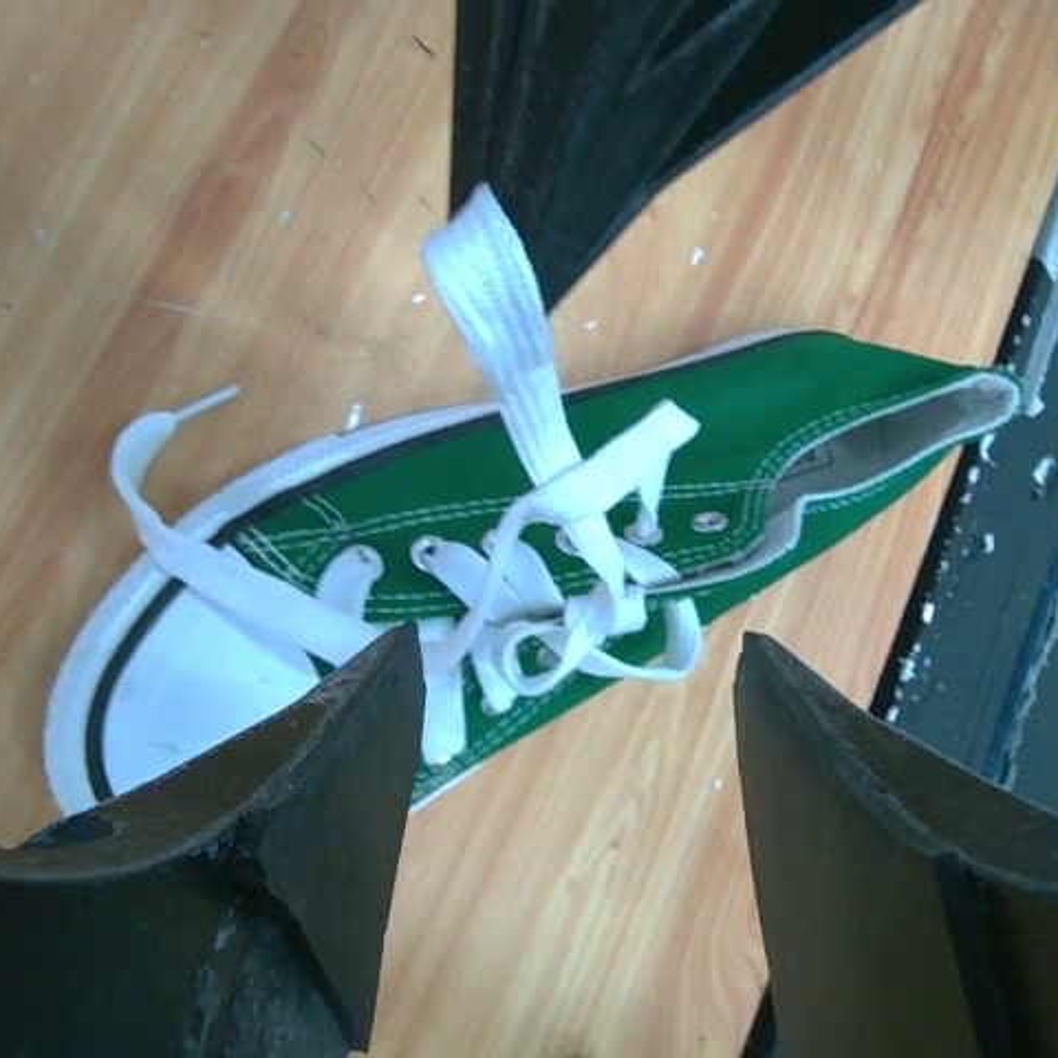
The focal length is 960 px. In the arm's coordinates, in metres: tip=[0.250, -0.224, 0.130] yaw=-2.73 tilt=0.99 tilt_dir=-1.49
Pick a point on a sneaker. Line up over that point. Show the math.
Sneaker: pixel (807, 411)
Spot straight below the gripper: (380, 609)
Error right in the image: about 0.110 m
Error up in the image: about 0.057 m
Image right, in the arm's axes = (cos(yaw), sin(yaw)) = (cos(-2.73), sin(-2.73)) = (-0.916, -0.400)
Image up, in the arm's axes = (-sin(yaw), cos(yaw)) = (0.400, -0.916)
Move = error right * image right + error up * image up = 0.110 * (-0.916, -0.400) + 0.057 * (0.400, -0.916) = (-0.078, -0.096) m
Target = tip + move = (0.250, -0.224) + (-0.078, -0.096) = (0.172, -0.320) m
Length of the move = sqrt((-0.078)^2 + (-0.096)^2) = 0.124 m
Lined up already (within 0.02 m)? 0.124 >= 0.02, so no
